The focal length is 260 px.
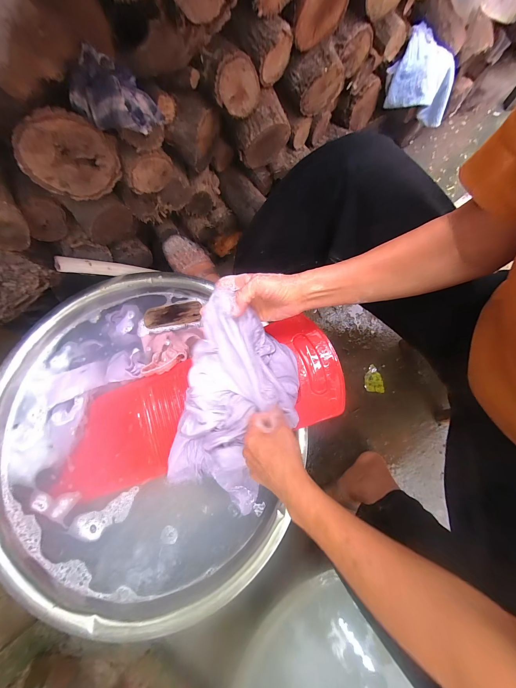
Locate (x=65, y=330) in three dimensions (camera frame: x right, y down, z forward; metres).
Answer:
(-0.434, -0.030, 0.580)

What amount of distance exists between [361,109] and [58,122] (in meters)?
0.654

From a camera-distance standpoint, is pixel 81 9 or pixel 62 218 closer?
pixel 81 9

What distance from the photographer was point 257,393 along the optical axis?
409 millimetres

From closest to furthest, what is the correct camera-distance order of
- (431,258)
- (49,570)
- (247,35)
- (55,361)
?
(431,258) < (247,35) < (49,570) < (55,361)

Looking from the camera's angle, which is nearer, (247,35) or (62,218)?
(247,35)

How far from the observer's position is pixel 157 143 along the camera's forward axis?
1.406ft

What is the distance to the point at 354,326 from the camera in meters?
0.691

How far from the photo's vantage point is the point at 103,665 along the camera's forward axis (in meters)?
0.523

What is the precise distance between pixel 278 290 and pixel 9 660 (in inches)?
34.75

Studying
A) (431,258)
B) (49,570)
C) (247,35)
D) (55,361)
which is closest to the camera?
(431,258)

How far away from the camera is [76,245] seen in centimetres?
51.1

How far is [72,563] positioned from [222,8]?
0.945m

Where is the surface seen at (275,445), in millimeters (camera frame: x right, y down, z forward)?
(23, 132, 332)

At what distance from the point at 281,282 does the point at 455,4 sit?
30.01 inches

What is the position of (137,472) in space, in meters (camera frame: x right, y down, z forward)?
(-0.237, 0.254, 0.506)

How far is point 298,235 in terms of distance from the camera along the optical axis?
43.8cm

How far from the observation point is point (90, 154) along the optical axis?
421mm

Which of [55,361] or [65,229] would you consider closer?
[65,229]

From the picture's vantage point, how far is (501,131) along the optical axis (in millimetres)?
211

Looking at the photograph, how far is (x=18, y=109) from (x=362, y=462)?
2.687ft

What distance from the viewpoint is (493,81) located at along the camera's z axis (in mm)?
796

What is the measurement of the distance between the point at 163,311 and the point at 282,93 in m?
0.568
